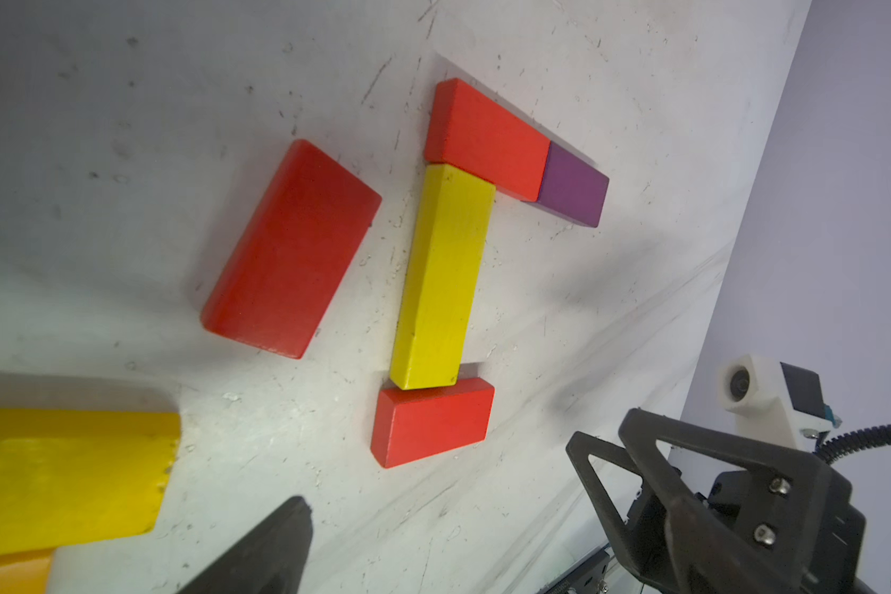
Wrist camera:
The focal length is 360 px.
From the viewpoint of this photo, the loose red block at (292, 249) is 11 centimeters away.
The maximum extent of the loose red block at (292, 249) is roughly 6 centimeters.
